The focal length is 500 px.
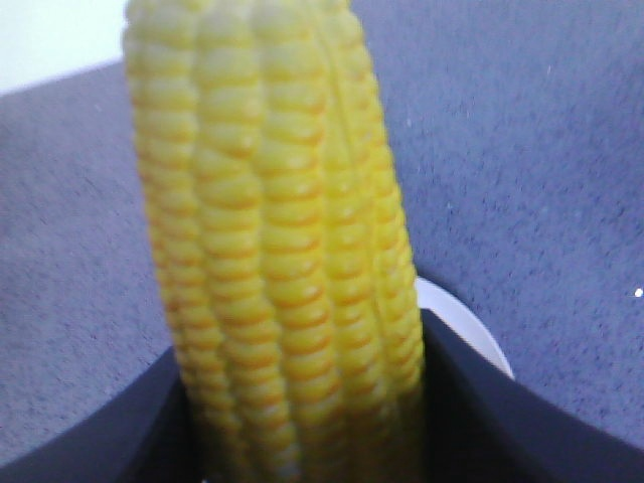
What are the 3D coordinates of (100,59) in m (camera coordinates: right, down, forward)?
(-0.201, -0.153, 0.478)

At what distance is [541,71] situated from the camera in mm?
419

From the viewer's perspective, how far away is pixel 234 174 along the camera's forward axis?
0.243 feet

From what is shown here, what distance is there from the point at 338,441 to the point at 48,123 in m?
0.471

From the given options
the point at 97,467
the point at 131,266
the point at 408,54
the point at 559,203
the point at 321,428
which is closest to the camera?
the point at 97,467

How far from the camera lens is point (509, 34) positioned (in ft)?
1.431

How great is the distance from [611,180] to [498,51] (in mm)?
143

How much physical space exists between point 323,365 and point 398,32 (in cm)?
42.5

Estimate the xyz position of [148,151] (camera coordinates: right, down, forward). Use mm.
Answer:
(-25, -11, 77)

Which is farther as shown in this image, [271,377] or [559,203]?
[559,203]

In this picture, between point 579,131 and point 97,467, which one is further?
point 579,131

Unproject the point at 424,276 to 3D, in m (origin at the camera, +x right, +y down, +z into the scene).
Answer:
(0.086, 0.043, 0.374)

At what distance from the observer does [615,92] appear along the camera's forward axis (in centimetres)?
40.4

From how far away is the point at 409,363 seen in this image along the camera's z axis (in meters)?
0.093

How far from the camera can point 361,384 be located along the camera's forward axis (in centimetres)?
8.7

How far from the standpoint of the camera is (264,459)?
0.286ft

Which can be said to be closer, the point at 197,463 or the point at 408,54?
the point at 197,463

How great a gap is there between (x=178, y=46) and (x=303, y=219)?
0.031 m

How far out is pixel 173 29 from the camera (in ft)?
0.234

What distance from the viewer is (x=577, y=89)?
0.409 m

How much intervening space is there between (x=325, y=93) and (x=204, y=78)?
0.018 metres

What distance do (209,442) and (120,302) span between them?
0.336 metres

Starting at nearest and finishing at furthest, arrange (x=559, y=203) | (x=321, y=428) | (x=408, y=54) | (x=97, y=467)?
(x=97, y=467) → (x=321, y=428) → (x=559, y=203) → (x=408, y=54)
